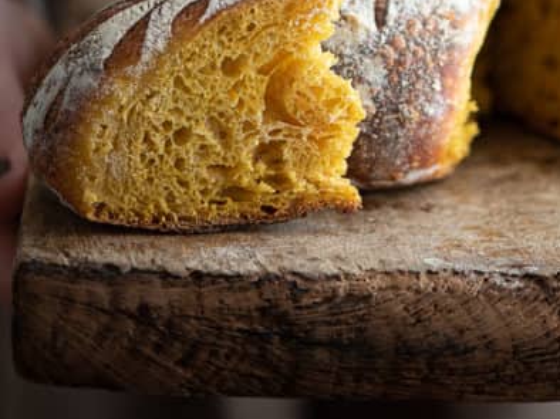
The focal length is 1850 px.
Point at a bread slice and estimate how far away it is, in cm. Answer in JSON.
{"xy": [201, 105], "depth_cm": 56.2}
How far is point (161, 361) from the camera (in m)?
0.562
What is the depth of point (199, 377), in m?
0.564
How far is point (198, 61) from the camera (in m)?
0.559
